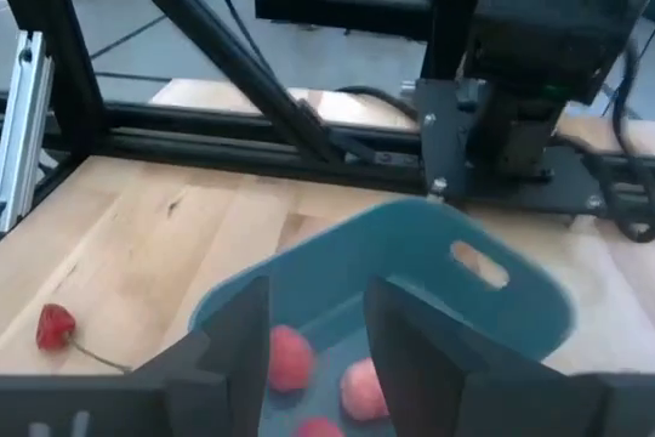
Going sideways from the right border of the picture to the red strawberry at pixel (x=55, y=322), would the path cross the pink ball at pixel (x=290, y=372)'s horizontal position?
yes

If the red strawberry at pixel (x=55, y=322) had been mistakenly moved to exactly where the pink ball is, which way would it need to go back in the image, left or right?
left

